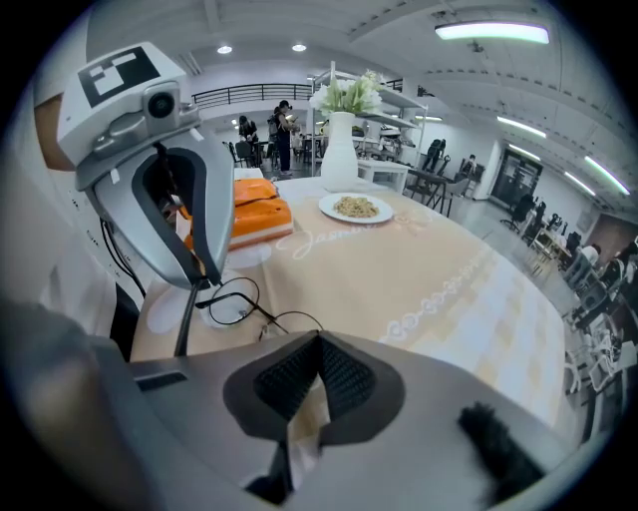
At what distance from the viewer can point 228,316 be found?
4.94 inches

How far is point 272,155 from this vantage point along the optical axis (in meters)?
2.666

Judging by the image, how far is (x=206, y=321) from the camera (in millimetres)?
118

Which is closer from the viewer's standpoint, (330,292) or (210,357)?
(210,357)

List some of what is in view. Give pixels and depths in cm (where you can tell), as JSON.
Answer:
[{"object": "orange packet", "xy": [253, 216], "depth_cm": 19.2}, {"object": "glasses", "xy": [227, 299]}]

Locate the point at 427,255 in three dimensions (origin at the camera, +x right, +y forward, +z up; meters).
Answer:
(0.156, 0.198, 0.000)

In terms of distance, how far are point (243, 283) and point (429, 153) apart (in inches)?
189.22

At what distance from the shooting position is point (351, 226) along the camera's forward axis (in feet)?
0.838

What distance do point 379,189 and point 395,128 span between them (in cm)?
307.9

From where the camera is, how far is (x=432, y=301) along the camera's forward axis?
140 mm

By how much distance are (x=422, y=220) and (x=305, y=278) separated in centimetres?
28.6

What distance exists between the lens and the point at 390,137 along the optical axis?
1.981 m

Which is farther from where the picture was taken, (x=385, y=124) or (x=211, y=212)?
(x=385, y=124)

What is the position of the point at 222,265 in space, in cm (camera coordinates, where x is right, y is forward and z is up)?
(-5.7, 7.5, -0.5)

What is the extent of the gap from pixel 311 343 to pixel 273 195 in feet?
0.618

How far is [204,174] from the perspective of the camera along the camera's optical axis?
7.3 cm

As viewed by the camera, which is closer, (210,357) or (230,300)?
(210,357)

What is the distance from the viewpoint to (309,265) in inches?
7.13
